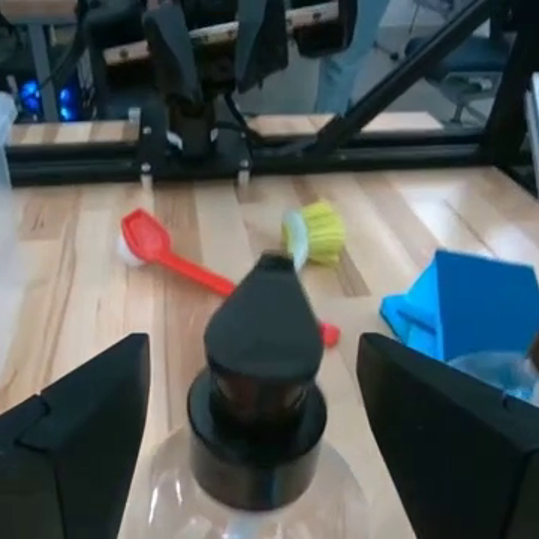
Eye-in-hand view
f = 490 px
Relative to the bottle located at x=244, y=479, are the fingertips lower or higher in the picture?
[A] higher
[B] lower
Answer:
A
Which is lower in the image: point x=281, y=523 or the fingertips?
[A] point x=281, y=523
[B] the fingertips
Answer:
A
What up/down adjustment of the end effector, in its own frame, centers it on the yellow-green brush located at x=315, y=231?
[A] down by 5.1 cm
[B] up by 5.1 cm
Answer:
A
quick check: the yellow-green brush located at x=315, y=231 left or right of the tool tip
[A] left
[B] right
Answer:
B
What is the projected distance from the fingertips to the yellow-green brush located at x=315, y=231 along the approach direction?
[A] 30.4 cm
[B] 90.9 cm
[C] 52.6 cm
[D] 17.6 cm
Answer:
A
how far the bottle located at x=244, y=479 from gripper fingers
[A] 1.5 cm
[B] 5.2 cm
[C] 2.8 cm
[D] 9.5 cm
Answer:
C
